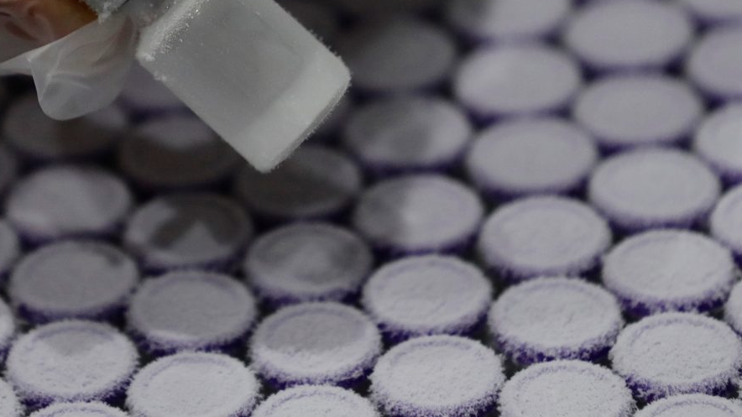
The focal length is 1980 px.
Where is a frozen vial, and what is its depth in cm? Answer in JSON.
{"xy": [307, 264], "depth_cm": 24.4}
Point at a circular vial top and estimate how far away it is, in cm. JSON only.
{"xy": [191, 312], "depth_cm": 23.8}
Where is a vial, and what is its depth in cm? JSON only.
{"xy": [207, 37], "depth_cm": 21.6}
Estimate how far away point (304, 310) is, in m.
0.24
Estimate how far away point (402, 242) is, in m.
0.25
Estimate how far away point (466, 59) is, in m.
0.28
